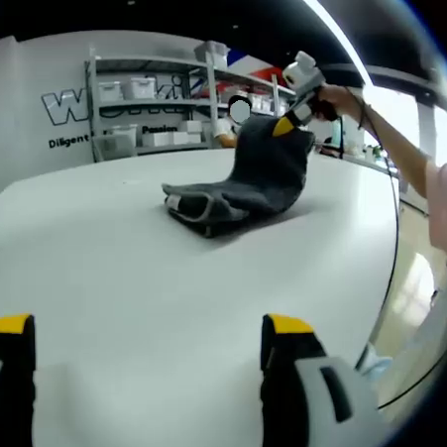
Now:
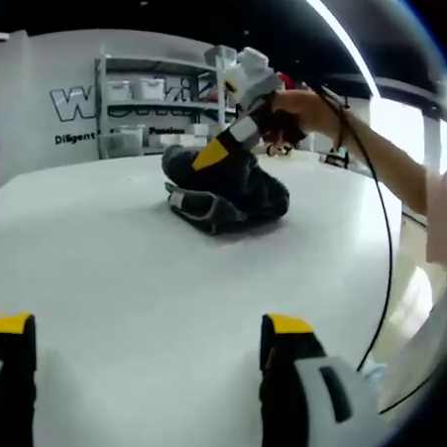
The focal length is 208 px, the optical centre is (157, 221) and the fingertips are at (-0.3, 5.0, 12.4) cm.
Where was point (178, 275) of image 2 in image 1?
[175, 279]
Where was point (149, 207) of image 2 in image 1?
[145, 210]
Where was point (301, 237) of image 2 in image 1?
[299, 233]
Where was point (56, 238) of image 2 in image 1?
[54, 248]
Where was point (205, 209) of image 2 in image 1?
[200, 210]
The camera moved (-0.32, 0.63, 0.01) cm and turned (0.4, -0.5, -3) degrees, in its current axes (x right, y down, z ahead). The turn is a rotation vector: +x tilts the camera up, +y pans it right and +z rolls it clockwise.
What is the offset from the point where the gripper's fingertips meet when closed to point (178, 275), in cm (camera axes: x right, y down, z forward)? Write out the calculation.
In image 1: (175, 279)
Lens distortion: small
With the camera's turn undone = (175, 279) rotated by (-0.4, 0.5, 3) degrees = (174, 282)
Shift in y = 282 - 275 = 7 px, too small to triangulate
Depth by eye: about 19.6 cm
Right of the camera: about 2.1 cm
Down from the camera: about 5.2 cm
From the fingertips = (right, down, depth) - fingertips = (2.1, 5.2, 19.6) - (-0.3, 5.0, 12.4) = (2.4, 0.2, 7.2) cm
Between the fingers? no
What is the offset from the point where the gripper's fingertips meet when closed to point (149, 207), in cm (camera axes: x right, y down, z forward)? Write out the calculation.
In image 1: (145, 210)
Lens distortion: small
With the camera's turn undone = (145, 210) rotated by (-0.4, 0.5, 3) degrees = (147, 211)
Shift in y = 211 - 207 = 4 px, too small to triangulate
Depth by eye: about 36.4 cm
Right of the camera = (x - centre x) * depth / focal length = (149 - 157) * 36.4 / 208 = -1.4 cm
Down from the camera = (y - centre y) * depth / focal length = (207 - 221) * 36.4 / 208 = -2.4 cm
From the fingertips = (right, down, depth) - fingertips = (-1.4, -2.4, 36.4) - (-0.3, 5.0, 12.4) = (-1.1, -7.4, 24.0) cm
Between the fingers? no
